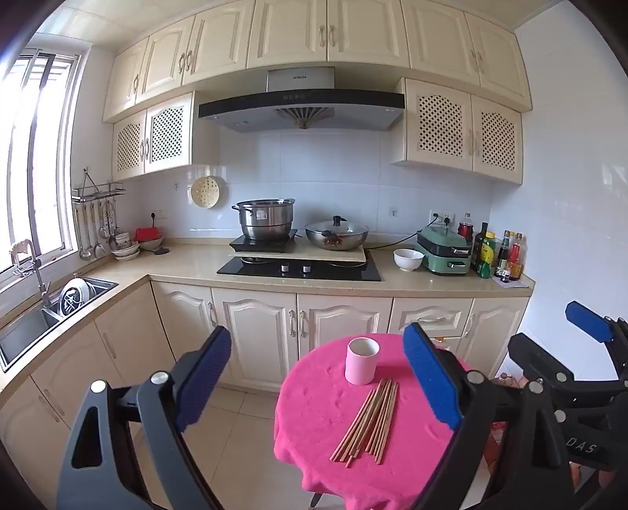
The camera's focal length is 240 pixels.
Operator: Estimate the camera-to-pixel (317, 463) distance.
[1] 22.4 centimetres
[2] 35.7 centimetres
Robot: [2] 35.7 centimetres
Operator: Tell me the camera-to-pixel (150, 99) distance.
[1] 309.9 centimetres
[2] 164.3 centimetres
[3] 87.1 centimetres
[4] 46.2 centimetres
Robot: [3] 87.1 centimetres
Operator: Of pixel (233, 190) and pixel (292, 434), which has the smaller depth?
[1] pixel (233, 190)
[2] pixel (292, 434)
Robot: [2] pixel (292, 434)
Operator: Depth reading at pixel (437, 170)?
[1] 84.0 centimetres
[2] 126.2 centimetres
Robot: [2] 126.2 centimetres
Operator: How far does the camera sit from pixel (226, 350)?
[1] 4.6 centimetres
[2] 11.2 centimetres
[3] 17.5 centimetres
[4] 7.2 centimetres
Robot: [2] 11.2 centimetres
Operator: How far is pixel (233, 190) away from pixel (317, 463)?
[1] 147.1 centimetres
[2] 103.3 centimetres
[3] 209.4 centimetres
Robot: [1] 147.1 centimetres
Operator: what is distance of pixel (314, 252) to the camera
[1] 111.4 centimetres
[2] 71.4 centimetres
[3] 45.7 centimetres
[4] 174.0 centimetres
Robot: [1] 111.4 centimetres
